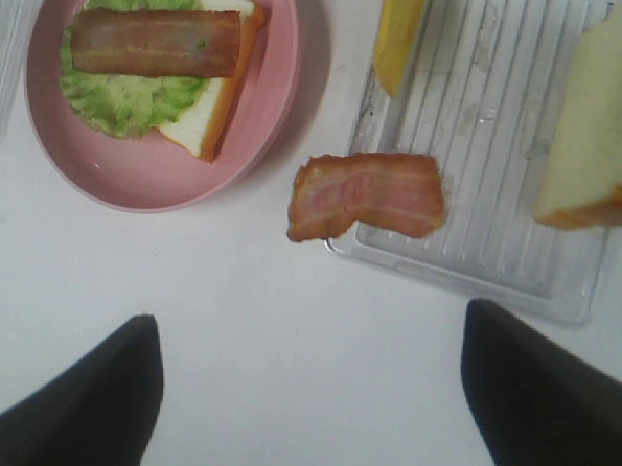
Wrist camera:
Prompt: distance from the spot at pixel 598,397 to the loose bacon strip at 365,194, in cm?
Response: 23.4 centimetres

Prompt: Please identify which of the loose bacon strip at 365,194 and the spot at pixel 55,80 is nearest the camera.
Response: The loose bacon strip at 365,194

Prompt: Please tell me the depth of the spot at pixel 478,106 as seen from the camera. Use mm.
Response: 310 millimetres

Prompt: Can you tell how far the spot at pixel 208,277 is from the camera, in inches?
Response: 14.0 inches

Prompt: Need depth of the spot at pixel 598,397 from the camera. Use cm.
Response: 8.0 centimetres

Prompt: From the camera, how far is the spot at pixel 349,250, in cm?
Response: 32.9 centimetres

